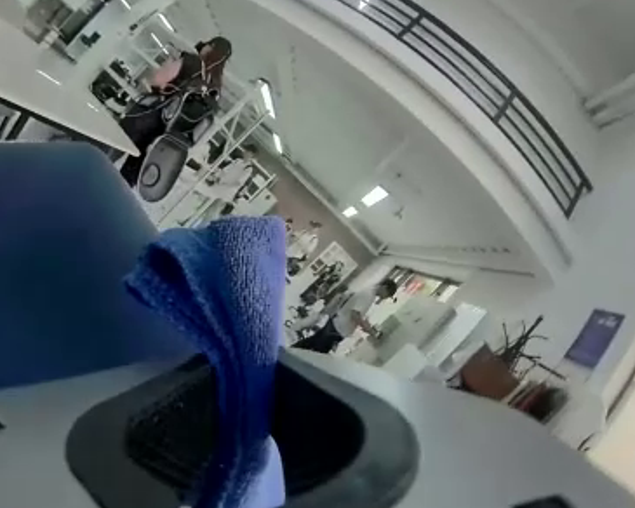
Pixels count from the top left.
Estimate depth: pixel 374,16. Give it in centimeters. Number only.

229.9

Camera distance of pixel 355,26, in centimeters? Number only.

199.4

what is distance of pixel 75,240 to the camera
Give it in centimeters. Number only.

15.4

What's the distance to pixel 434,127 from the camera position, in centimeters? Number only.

216.9

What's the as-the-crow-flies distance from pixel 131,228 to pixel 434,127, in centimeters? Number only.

256.0

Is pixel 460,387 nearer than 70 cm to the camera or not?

no

